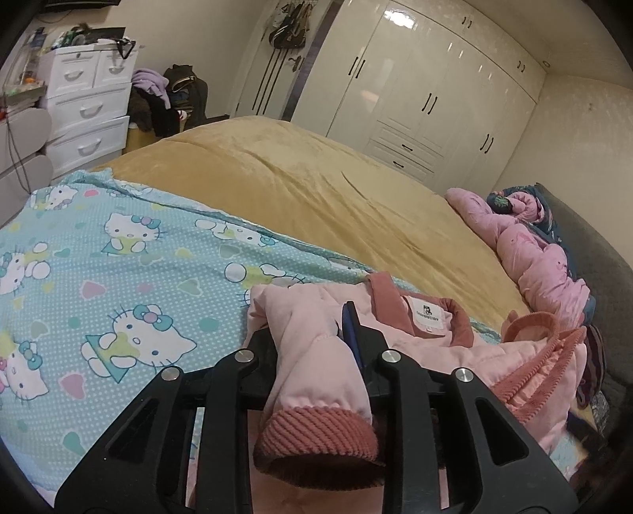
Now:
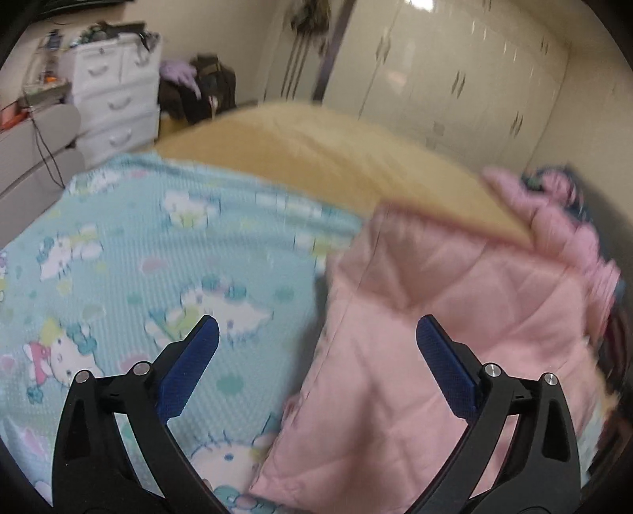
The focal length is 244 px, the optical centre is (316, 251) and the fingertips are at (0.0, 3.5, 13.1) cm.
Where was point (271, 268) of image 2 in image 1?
[199, 298]
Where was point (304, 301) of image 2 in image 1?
[228, 335]
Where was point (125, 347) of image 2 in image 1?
[65, 367]
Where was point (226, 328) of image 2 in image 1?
[151, 357]
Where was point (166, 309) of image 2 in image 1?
[100, 333]
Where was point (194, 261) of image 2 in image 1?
[128, 287]
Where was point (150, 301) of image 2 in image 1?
[87, 324]
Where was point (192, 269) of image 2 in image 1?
[125, 295]
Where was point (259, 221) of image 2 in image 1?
[194, 248]
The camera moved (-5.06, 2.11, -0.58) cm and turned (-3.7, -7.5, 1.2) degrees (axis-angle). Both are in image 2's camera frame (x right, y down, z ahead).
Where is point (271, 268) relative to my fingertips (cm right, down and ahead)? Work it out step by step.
Match in image 1: (199, 298)
Lens distortion: too large to triangulate
Depth ≈ 29.8 cm
Right of the camera = (x − centre x) × depth ÷ focal length = (271 − 316) × 29.8 ÷ 244 = -5.5 cm
Down from the camera = (y − centre y) × depth ÷ focal length = (268 − 251) × 29.8 ÷ 244 = 2.1 cm
Offset = (right, down, depth) − fingertips = (-5.5, 2.1, 29.8) − (0.0, 3.5, 13.1) = (-5.5, -1.4, 16.7) cm
Would the fingertips close on that exact spot? no
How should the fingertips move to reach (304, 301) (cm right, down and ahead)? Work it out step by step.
Match in image 1: (228, 335)
Lens distortion: too large to triangulate
Depth ≈ 27.8 cm
Right of the camera = (x − centre x) × depth ÷ focal length = (304 − 316) × 27.8 ÷ 244 = -1.4 cm
Down from the camera = (y − centre y) × depth ÷ focal length = (301 − 251) × 27.8 ÷ 244 = 5.7 cm
Offset = (right, down, depth) − fingertips = (-1.4, 5.7, 27.8) − (0.0, 3.5, 13.1) = (-1.4, 2.2, 14.7) cm
Would the fingertips close on that exact spot? no
